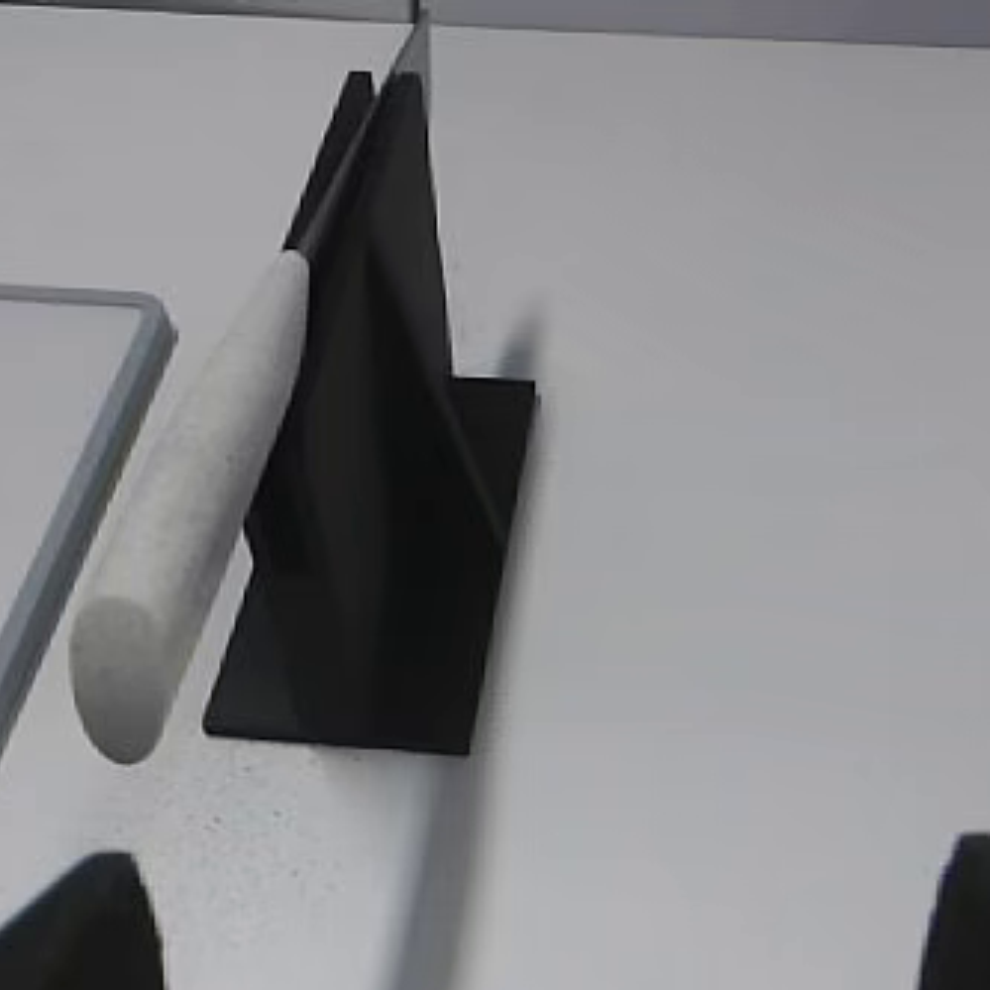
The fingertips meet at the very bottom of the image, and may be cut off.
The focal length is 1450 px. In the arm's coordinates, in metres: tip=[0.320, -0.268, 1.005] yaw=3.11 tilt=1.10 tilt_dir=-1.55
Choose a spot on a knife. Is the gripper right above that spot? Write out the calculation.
Knife: at (188, 492)
Going straight down, the gripper lands: below the image
Error right in the image ≈ -0.076 m
Error up in the image ≈ 0.146 m
Image right, in the arm's axes = (cos(yaw), sin(yaw)) = (cos(3.11), sin(3.11)) = (-1.000, 0.032)
Image up, in the arm's axes = (-sin(yaw), cos(yaw)) = (-0.032, -1.000)
Move = error right × image right + error up × image up = -0.076 × (-1.000, 0.032) + 0.146 × (-0.032, -1.000) = (0.071, -0.148) m
Target = tip + move = (0.320, -0.268) + (0.071, -0.148) = (0.391, -0.416) m
Distance to move = √(0.071² + (-0.148)²) = 0.164 m
Lined up (within 0.02 m)? 0.164 ≥ 0.02, so no
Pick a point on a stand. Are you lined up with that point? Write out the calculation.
Stand: at (387, 506)
Going straight down, the gripper lands: below the image
Error right in the image ≈ -0.062 m
Error up in the image ≈ 0.241 m
Image right, in the arm's axes = (cos(yaw), sin(yaw)) = (cos(3.11), sin(3.11)) = (-1.000, 0.032)
Image up, in the arm's axes = (-sin(yaw), cos(yaw)) = (-0.032, -1.000)
Move = error right × image right + error up × image up = -0.062 × (-1.000, 0.032) + 0.241 × (-0.032, -1.000) = (0.054, -0.243) m
Target = tip + move = (0.320, -0.268) + (0.054, -0.243) = (0.374, -0.511) m
Distance to move = √(0.054² + (-0.243)²) = 0.249 m
Lined up (within 0.02 m)? 0.249 ≥ 0.02, so no
